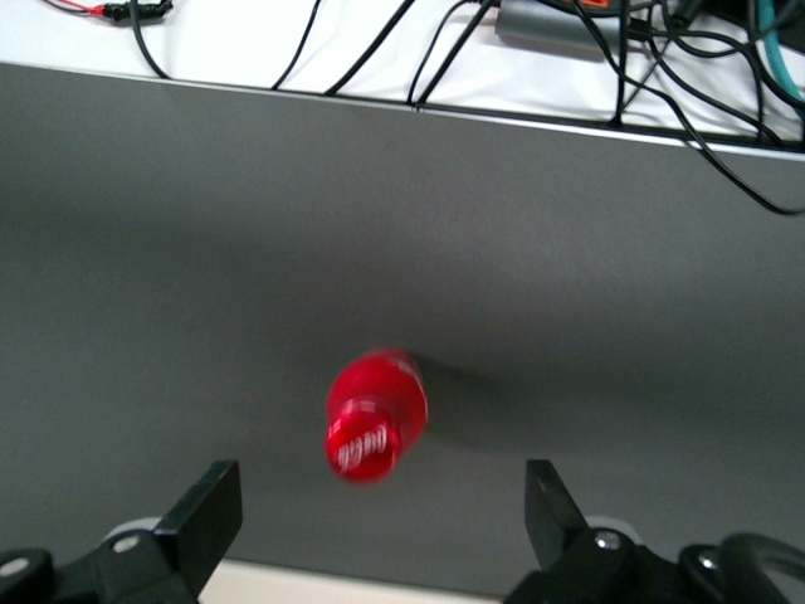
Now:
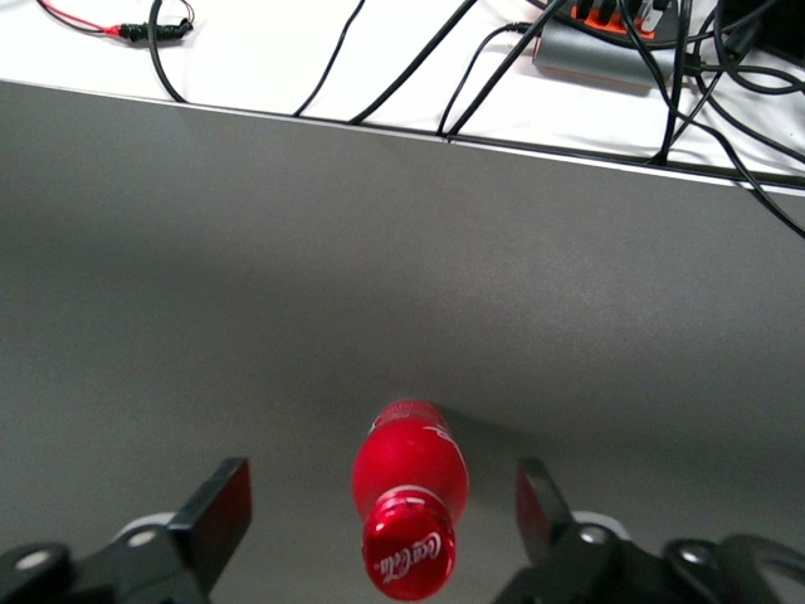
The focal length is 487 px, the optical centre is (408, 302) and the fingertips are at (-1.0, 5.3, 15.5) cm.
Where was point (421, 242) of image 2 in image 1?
[394, 204]
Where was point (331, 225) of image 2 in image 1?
[310, 192]
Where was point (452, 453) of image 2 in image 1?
[410, 382]
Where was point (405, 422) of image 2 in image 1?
[375, 360]
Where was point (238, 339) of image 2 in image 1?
[227, 298]
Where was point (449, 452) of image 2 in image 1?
[408, 381]
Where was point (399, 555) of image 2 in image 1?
[353, 444]
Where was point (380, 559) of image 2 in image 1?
[338, 447]
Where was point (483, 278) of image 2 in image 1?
[451, 236]
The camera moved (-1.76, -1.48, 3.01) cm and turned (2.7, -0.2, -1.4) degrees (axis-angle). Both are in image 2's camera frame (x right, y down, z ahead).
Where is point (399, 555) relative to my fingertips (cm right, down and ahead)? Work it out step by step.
Match in image 1: (353, 444)
Lens distortion: small
Without the rotation = (353, 444) rotated by (-2.7, 0.2, 1.4) degrees = (350, 468)
Disparity in y = 468 - 555 = -87 px
Pixels from centre = 468 - 302 = 166 px
Depth = (focal length * move down - pixels from centre * move ahead) / disparity = (487 * (-1.48) - 166 * 3.01) / (-87) = (-720.76 - 499.66) / (-87) = -1220.42 / (-87) = 14.0 cm
Right of the camera = (x - centre x) * depth / focal length = (399 - 408) * 14.0 / 487 = -0.3 cm
Down from the camera = (y - centre y) * depth / focal length = (555 - 302) * 14.0 / 487 = 7.3 cm
Offset = (right, down, depth) - fingertips = (-0.3, 7.3, 14.0) - (-1.0, 5.3, 15.5) = (0.7, 2.0, -1.5) cm
Between the fingers? no
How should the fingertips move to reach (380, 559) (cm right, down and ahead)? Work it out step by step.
Match in image 1: (338, 447)
Lens distortion: small
Without the rotation = (338, 447) rotated by (-2.7, 0.2, 1.4) degrees = (335, 471)
Disparity in y = 471 - 559 = -88 px
Pixels from centre = 471 - 302 = 169 px
Depth = (focal length * move down - pixels from centre * move ahead) / disparity = (487 * (-1.48) - 169 * 3.01) / (-88) = (-720.76 - 508.69) / (-88) = -1229.45 / (-88) = 14.0 cm
Right of the camera = (x - centre x) * depth / focal length = (380 - 408) * 14.0 / 487 = -0.8 cm
Down from the camera = (y - centre y) * depth / focal length = (559 - 302) * 14.0 / 487 = 7.4 cm
Offset = (right, down, depth) - fingertips = (-0.8, 7.4, 14.0) - (-1.0, 5.3, 15.5) = (0.2, 2.1, -1.5) cm
Between the fingers? no
